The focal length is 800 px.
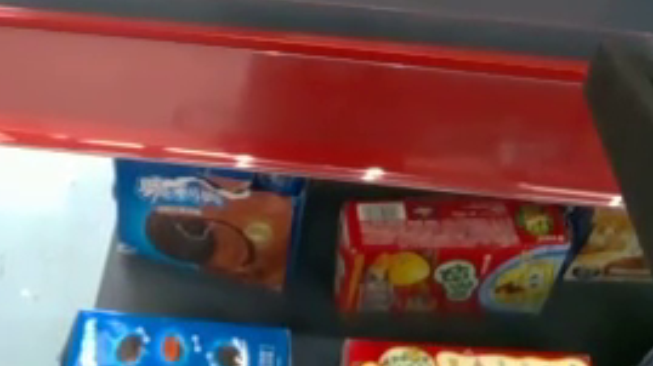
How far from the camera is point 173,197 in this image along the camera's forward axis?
55.6cm

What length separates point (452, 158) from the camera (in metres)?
0.228

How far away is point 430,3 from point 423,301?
0.406 metres

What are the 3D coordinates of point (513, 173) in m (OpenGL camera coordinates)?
(0.051, 0.003, -0.231)

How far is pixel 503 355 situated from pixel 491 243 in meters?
0.079

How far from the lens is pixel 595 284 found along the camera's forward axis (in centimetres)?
63.7

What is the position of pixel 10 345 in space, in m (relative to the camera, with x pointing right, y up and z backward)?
(-0.415, -0.215, -1.023)

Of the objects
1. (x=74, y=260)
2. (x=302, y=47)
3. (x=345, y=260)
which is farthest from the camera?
(x=74, y=260)

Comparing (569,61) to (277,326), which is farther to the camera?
(277,326)

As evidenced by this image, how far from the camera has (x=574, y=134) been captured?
0.734ft

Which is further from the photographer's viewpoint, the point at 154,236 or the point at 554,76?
the point at 154,236

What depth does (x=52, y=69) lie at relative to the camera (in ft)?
0.692

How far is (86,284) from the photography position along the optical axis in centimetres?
108.4

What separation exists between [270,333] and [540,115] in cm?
30.7

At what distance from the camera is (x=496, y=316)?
2.016ft

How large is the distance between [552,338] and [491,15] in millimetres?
439

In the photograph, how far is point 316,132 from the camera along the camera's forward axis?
0.223 metres

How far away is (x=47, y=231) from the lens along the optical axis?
1.112m

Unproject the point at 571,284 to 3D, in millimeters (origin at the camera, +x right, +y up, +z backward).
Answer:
(179, -74, -634)

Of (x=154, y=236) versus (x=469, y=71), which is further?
(x=154, y=236)

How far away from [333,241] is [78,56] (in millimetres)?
408

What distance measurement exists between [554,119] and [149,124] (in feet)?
0.360

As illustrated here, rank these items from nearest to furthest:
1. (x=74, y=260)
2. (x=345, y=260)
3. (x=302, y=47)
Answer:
(x=302, y=47), (x=345, y=260), (x=74, y=260)
